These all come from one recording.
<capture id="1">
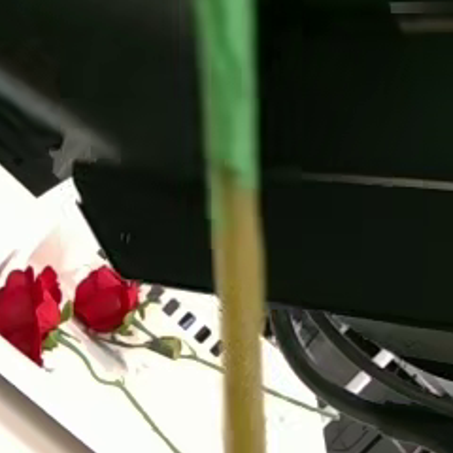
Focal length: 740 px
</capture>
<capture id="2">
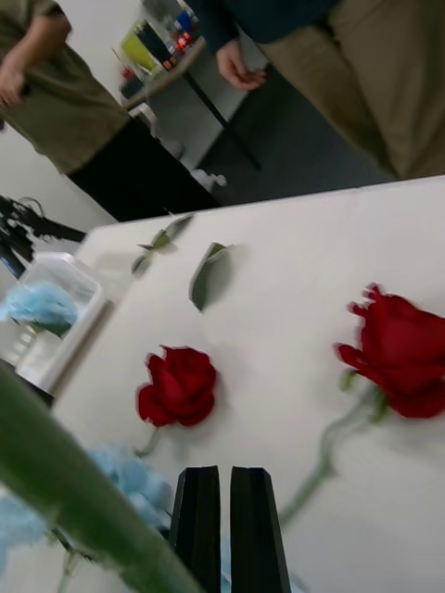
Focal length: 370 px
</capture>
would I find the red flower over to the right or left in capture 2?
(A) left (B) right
(B) right
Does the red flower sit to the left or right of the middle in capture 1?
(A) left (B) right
(A) left
